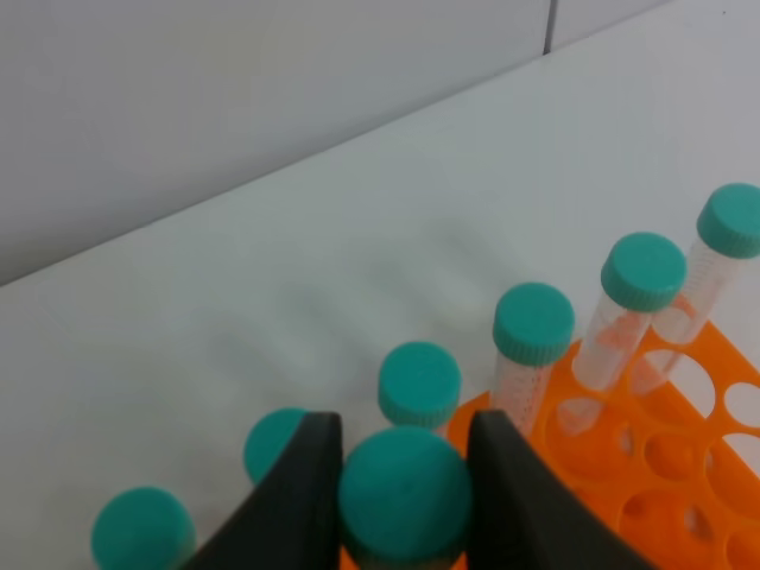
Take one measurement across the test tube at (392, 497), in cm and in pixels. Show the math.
Real span ≈ 1.9 cm
Edge pixels: (339, 497), (472, 497)
Span in pixels = 472 - 339 = 133 px
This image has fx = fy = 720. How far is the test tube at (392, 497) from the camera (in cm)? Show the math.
Distance from the camera = focal length · real span / span in pixels = 720 · 1.9 / 133 = 10.3 cm
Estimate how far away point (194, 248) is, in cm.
35.4
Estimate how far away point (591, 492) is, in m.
0.231
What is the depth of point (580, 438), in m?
0.255
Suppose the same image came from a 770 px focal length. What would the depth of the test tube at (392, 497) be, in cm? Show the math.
Distance from the camera = focal length · real span / span in pixels = 770 · 1.9 / 133 = 11.0 cm
